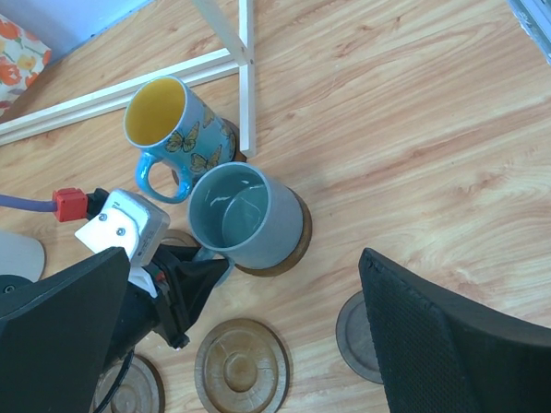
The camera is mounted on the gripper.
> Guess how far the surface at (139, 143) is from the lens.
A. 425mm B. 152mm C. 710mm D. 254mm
A
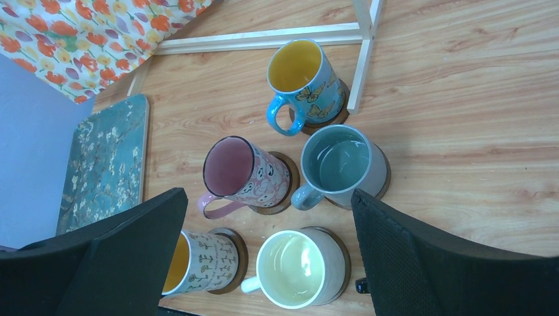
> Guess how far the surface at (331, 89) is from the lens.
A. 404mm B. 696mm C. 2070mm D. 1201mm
A
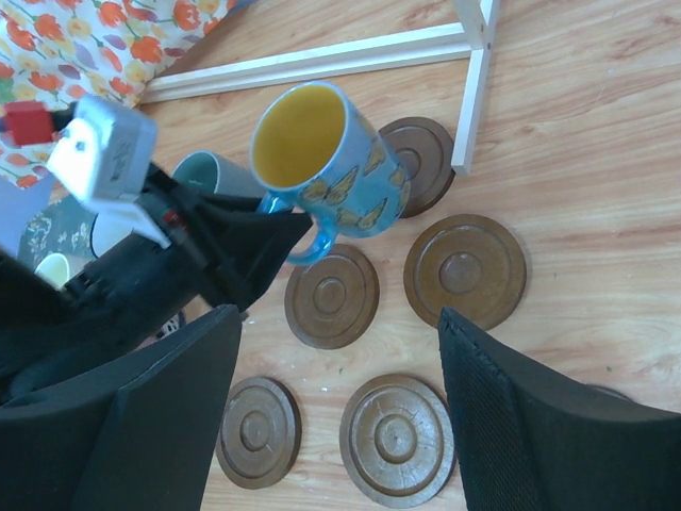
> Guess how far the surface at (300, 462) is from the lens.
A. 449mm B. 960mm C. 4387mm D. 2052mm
A
